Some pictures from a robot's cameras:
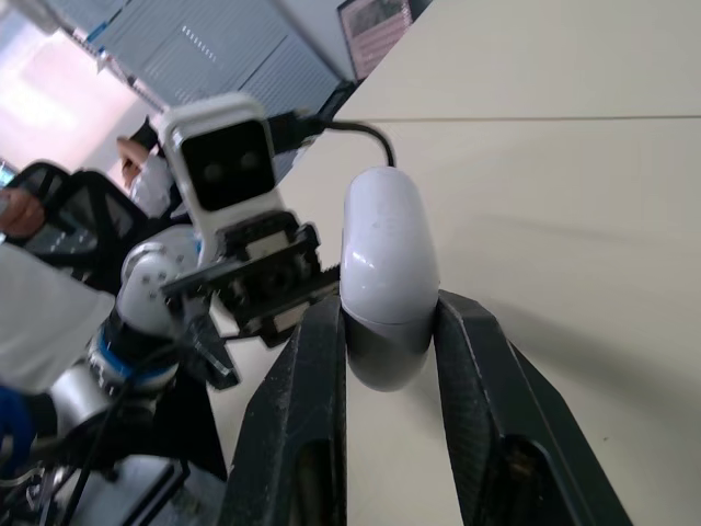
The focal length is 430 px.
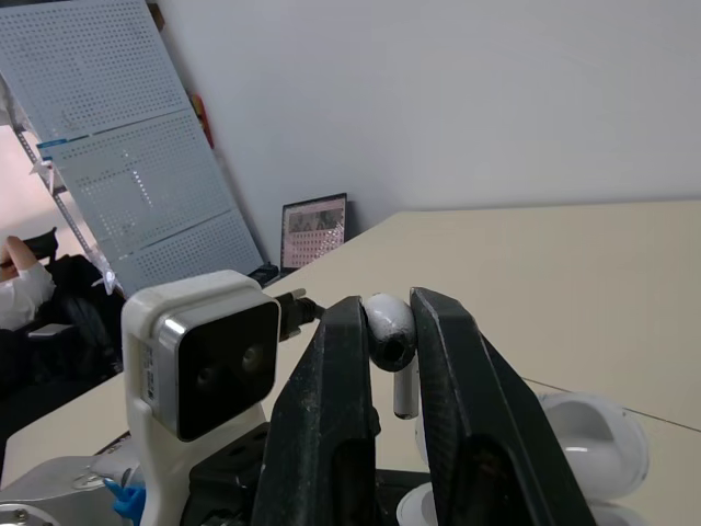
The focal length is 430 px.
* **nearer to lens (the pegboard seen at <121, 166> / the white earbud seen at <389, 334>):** white earbud
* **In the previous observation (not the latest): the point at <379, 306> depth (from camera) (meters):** 0.083
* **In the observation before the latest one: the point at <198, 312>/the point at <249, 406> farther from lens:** point at <198, 312>
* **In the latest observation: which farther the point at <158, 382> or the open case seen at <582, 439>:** point at <158, 382>
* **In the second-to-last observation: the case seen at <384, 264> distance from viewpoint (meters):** 0.083
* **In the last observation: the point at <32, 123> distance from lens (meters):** 1.057
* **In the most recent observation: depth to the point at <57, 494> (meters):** 0.153
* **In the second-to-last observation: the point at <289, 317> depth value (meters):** 0.201
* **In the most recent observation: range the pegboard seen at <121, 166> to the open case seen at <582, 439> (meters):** 1.320
